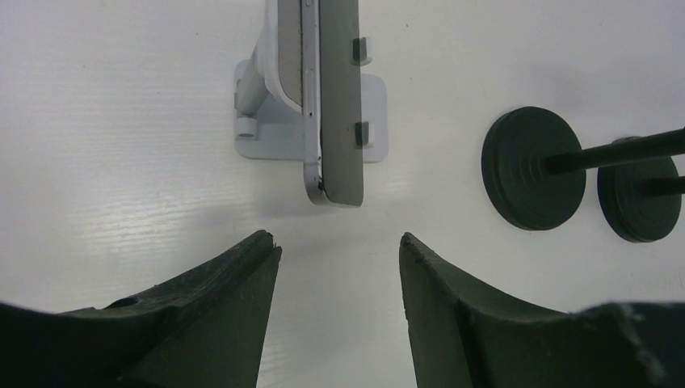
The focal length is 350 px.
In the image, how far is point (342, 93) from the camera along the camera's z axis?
17.0 cm

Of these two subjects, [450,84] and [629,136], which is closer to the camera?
[450,84]

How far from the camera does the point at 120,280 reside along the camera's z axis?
7.94 inches

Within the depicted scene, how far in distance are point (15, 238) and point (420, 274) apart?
0.217 metres

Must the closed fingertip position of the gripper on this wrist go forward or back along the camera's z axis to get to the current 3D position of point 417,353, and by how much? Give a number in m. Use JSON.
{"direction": "back", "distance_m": 0.043}

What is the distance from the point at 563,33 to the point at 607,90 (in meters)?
0.080

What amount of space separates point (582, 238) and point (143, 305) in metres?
0.380

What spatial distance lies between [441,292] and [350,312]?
0.582 ft

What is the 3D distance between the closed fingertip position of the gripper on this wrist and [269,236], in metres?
0.028

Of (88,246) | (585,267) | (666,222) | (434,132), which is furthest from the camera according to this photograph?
(666,222)

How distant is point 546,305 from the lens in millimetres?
314

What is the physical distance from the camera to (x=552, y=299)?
0.318m

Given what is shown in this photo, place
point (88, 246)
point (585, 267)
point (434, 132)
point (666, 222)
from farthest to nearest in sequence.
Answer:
point (666, 222)
point (585, 267)
point (434, 132)
point (88, 246)

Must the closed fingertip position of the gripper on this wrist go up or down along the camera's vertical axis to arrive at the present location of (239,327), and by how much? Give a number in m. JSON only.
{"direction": "down", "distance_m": 0.021}

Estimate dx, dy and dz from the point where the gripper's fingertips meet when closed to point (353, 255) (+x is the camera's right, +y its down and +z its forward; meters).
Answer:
(0.009, 0.025, 0.104)

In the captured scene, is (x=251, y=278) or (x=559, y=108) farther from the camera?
(x=559, y=108)

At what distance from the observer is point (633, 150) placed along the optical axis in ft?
0.776

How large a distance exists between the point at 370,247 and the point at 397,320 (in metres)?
0.059

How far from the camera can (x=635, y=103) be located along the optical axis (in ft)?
1.264

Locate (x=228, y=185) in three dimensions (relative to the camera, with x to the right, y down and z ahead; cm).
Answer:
(-7.7, -0.8, 22.7)

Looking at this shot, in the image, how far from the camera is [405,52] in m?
0.284

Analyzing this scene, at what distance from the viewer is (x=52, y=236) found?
0.630 ft

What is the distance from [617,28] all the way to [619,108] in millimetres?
92

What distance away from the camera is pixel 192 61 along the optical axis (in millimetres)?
226

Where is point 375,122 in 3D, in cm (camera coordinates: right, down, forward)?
(2.1, -5.6, 26.1)

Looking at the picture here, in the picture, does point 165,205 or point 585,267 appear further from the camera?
point 585,267

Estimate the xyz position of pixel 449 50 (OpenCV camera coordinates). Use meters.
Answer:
(0.088, -0.127, 0.300)
